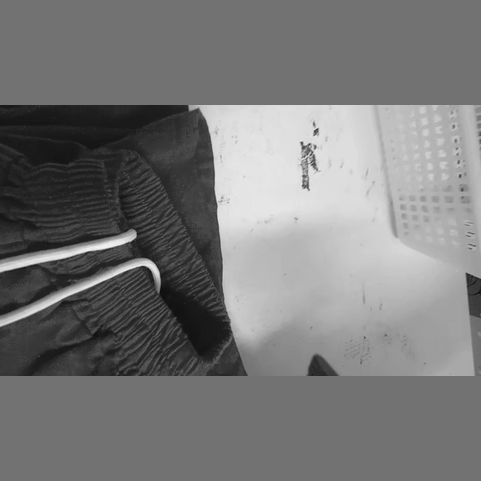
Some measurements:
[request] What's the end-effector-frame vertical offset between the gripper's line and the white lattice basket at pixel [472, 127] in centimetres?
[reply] Should be 3.0 centimetres up.
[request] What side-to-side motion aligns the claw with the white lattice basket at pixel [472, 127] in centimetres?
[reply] Should be 22.2 centimetres to the right.
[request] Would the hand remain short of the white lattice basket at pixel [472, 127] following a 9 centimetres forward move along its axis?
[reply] Yes
